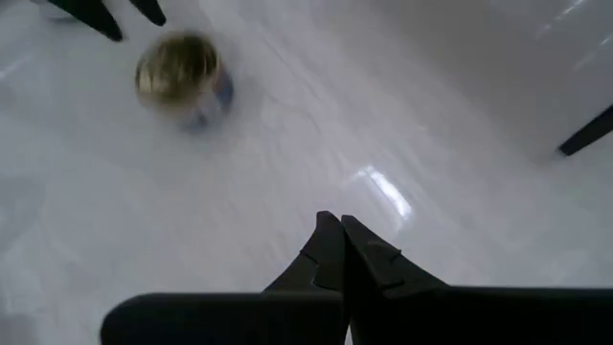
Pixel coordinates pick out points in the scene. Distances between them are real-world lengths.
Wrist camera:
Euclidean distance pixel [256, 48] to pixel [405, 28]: 161 mm
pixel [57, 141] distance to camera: 346 mm
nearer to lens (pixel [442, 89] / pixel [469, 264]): Pixel [469, 264]
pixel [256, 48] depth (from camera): 343 mm
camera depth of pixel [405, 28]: 322 mm
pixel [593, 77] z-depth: 277 mm
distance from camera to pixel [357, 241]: 83 mm
